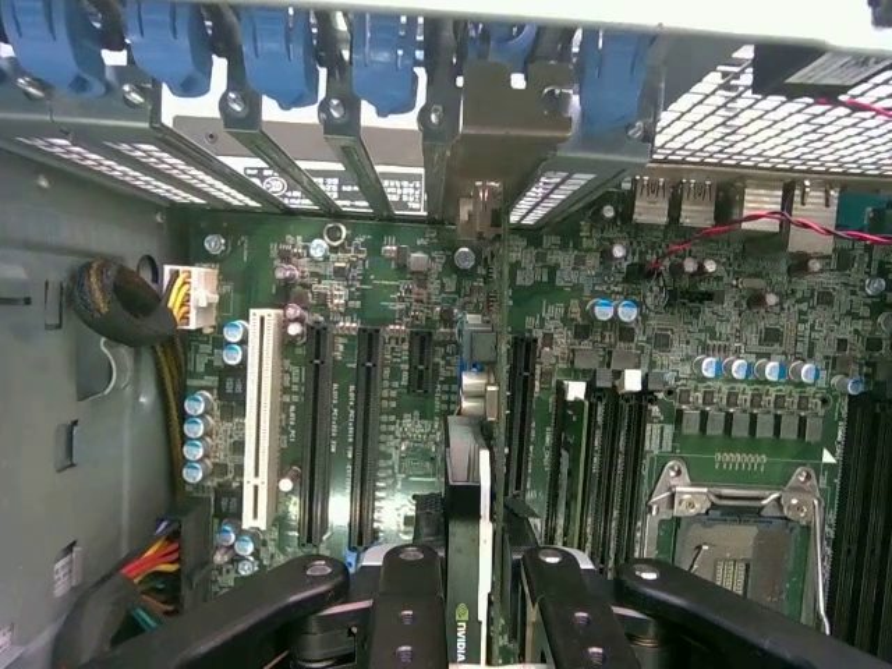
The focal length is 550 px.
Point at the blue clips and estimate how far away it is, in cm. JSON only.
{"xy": [278, 56], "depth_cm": 9.6}
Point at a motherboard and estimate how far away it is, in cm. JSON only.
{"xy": [697, 321], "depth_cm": 22.4}
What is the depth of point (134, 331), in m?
0.164
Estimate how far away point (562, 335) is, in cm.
22.4
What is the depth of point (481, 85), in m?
0.102
